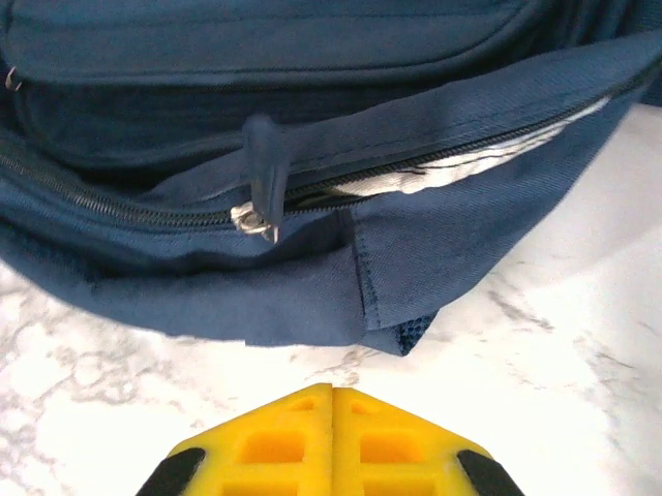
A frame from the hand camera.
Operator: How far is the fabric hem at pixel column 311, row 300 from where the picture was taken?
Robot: Somewhere near 0.148 m.
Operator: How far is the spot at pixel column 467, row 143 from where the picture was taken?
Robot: Somewhere near 0.124 m.
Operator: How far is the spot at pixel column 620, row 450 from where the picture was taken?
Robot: Somewhere near 0.157 m.
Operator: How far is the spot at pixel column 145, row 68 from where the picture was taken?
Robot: Somewhere near 0.177 m.
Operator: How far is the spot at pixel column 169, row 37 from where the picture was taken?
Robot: Somewhere near 0.177 m.
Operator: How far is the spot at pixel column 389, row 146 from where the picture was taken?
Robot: Somewhere near 0.127 m.
